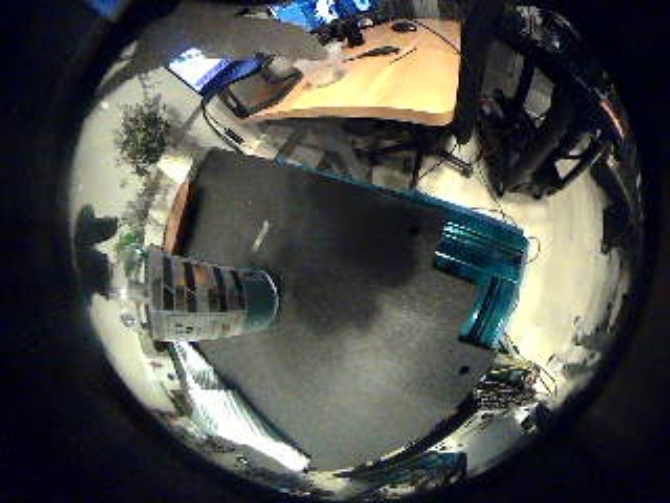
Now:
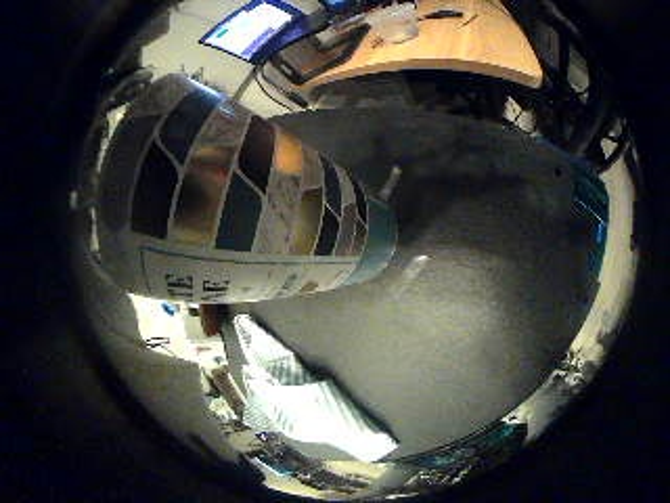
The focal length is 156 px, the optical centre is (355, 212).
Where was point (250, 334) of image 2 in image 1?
[185, 351]
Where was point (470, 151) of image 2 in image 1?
[317, 211]
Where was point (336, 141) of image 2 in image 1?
[239, 190]
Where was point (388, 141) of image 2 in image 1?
[266, 197]
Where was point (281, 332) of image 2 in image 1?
[204, 351]
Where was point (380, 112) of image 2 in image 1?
[270, 166]
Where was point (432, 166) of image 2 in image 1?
[287, 224]
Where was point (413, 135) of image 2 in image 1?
[283, 192]
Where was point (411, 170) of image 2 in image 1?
[273, 226]
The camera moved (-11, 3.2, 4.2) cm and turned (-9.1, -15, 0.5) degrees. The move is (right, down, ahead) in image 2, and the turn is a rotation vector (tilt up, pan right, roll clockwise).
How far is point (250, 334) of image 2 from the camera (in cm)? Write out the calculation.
In image 1: (185, 351)
Lens distortion: too large to triangulate
Depth by eye ≈ 24.7 cm
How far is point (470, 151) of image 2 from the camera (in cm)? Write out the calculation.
In image 1: (317, 211)
Lens distortion: too large to triangulate
Depth by eye ≈ 12.6 cm
